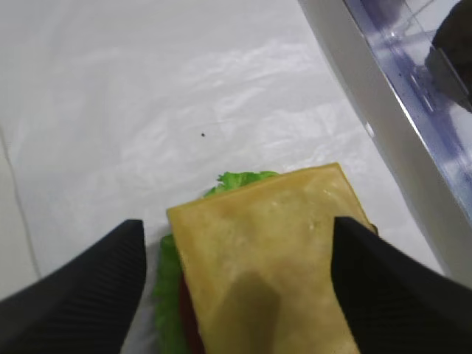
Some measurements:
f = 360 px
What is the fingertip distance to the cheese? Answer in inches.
Around 1.1 in
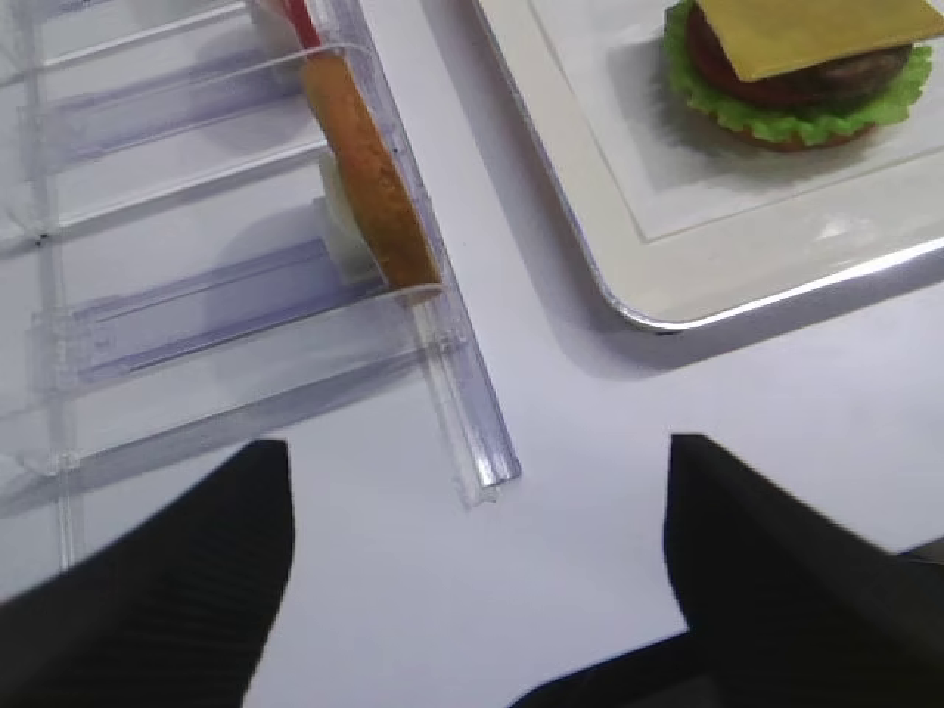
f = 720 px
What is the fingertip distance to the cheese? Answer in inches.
Around 10.3 in
